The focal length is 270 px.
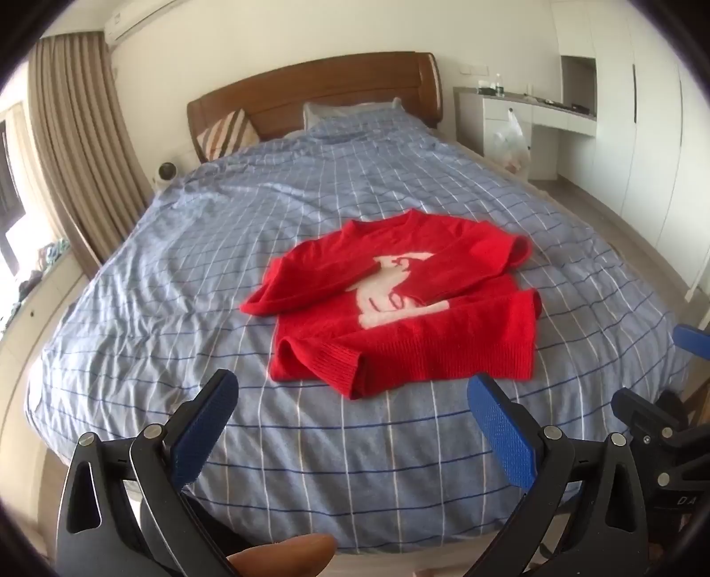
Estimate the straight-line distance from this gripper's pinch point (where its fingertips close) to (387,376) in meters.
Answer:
0.163

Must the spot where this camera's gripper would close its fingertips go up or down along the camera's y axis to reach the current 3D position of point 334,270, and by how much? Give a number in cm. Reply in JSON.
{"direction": "up", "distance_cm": 7.5}

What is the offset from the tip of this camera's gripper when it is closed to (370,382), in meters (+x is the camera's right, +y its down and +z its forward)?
(0.020, 0.058, 0.148)

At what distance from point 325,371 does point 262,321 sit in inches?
6.04

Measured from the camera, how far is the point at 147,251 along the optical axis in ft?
2.214

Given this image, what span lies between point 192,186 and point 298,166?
1.697ft

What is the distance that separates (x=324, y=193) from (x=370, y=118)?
980mm

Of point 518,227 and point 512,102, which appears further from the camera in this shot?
point 512,102

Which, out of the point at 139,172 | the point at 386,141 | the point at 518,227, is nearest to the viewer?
the point at 518,227

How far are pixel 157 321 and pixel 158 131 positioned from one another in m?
2.138

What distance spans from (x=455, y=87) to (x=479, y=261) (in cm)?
196.3

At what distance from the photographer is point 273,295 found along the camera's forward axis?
0.371m

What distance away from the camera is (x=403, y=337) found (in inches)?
11.71

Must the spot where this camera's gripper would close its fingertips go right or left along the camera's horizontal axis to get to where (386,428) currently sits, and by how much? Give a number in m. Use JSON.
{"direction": "right", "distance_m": 0.036}

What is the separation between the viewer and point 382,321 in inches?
13.25

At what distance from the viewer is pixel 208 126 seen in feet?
4.913

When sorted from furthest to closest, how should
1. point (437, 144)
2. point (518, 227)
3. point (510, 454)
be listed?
point (437, 144) > point (518, 227) > point (510, 454)

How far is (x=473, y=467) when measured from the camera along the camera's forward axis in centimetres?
22.6

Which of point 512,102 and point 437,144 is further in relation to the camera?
point 512,102

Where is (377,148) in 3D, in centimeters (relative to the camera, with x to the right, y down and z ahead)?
(11.3, -64.5, 108.1)

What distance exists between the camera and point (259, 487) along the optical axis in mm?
237

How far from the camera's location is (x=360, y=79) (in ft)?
4.605

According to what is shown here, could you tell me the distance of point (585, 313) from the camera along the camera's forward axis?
299 mm

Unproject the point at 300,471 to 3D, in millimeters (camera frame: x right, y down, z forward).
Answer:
(-54, 188, 244)

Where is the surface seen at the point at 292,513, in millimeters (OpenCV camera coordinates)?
(-65, 239, 224)

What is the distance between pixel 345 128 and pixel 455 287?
1347 mm

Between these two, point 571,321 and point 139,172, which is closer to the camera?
point 571,321
